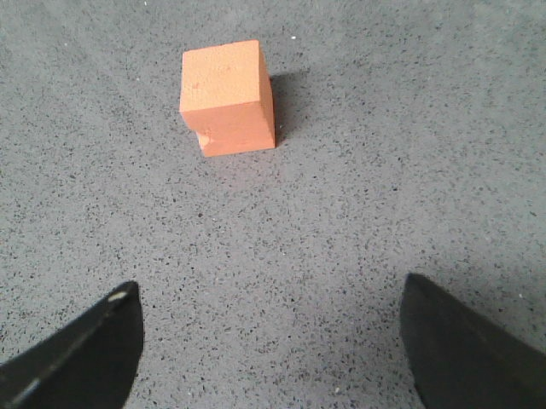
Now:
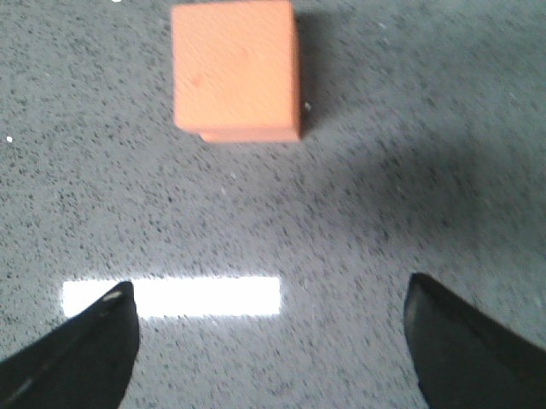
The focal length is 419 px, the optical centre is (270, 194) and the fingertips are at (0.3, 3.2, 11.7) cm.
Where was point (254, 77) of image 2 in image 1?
[234, 79]
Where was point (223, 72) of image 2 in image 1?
[214, 79]
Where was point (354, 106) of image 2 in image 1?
[314, 121]
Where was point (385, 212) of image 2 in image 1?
[345, 187]
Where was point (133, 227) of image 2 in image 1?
[142, 223]
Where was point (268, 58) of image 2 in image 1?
[243, 68]
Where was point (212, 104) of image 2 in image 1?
[205, 97]
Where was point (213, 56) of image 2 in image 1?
[208, 72]
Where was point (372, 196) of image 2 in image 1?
[334, 177]
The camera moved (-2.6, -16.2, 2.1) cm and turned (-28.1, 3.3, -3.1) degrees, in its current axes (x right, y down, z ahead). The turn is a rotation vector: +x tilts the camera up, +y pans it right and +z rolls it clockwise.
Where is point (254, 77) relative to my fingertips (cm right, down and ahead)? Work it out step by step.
Match in image 1: (234, 79)
Lens distortion: small
Without the rotation = (234, 79) rotated by (28.1, -3.3, 3.1) degrees = (208, -209)
Shift in y = -209 - 77 = -286 px
Pixels from centre = -209 - 194 = -403 px
Depth = (focal length · move down - pixels from centre · move ahead) / shift = (419 · (-16.2) - (-403) · 2.1) / (-286) = (-6787.8 - (-846.3)) / (-286) = -5941.5 / (-286) = 20.8 cm
Right of the camera = (x - centre x) · depth / focal length = (254 - 270) · 20.8 / 419 = -0.8 cm
Down from the camera = (y - centre y) · depth / focal length = (77 - 194) · 20.8 / 419 = -5.8 cm
Offset = (right, down, depth) - fingertips = (-0.8, -5.8, 20.8) - (0.3, 3.2, 11.7) = (-1.1, -9.0, 9.1) cm
Would closing now pinch that exact spot? no
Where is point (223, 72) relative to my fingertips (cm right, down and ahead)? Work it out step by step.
Match in image 1: (214, 79)
Lens distortion: small
Without the rotation = (214, 79) rotated by (28.1, -3.3, 3.1) degrees = (181, -212)
Shift in y = -212 - 72 = -284 px
Pixels from centre = -212 - 194 = -406 px
Depth = (focal length · move down - pixels from centre · move ahead) / shift = (419 · (-16.2) - (-406) · 2.1) / (-284) = (-6787.8 - (-852.6)) / (-284) = -5935.2 / (-284) = 20.9 cm
Right of the camera = (x - centre x) · depth / focal length = (223 - 270) · 20.9 / 419 = -2.3 cm
Down from the camera = (y - centre y) · depth / focal length = (72 - 194) · 20.9 / 419 = -6.1 cm
Offset = (right, down, depth) - fingertips = (-2.3, -6.1, 20.9) - (0.3, 3.2, 11.7) = (-2.6, -9.3, 9.2) cm
Would closing now pinch that exact spot? no
